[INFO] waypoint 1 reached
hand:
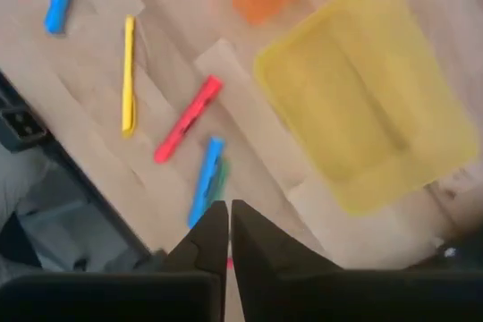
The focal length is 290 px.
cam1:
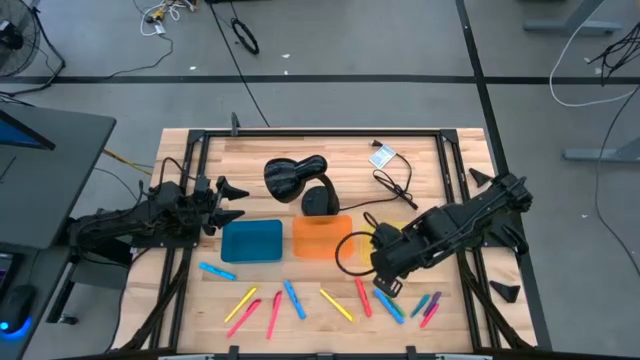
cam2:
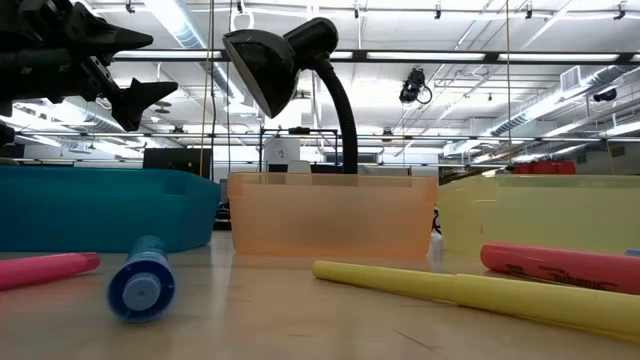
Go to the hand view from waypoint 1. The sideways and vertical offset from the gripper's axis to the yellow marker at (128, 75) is 9.6 centimetres to the left and 3.3 centimetres up.
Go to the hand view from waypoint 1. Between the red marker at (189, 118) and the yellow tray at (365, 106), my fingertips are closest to the red marker.
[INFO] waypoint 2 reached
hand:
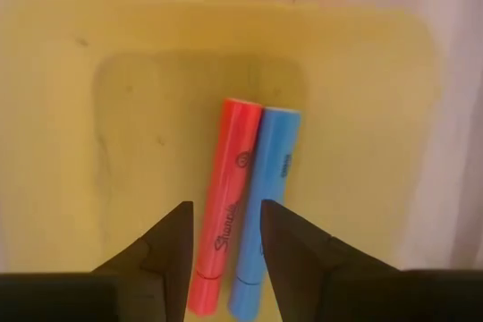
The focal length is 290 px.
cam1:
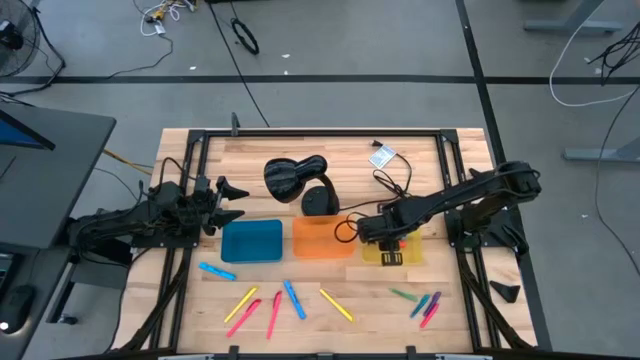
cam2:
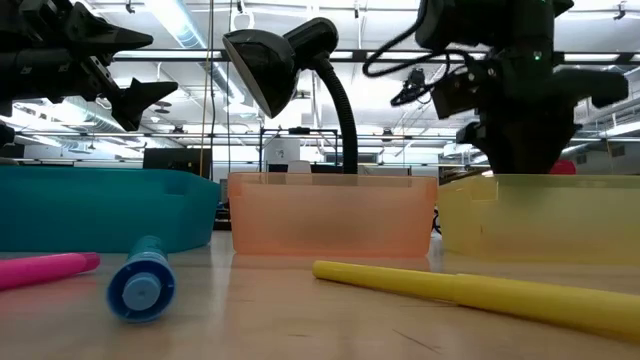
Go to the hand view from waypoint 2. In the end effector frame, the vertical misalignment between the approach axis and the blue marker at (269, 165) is 0.5 centimetres up.
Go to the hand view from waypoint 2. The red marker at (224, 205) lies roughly 3.5 centimetres from the fingertips.
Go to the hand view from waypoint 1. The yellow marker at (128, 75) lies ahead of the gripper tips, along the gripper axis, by 25.4 centimetres.
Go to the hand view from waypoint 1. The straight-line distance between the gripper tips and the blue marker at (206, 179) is 23.9 centimetres.
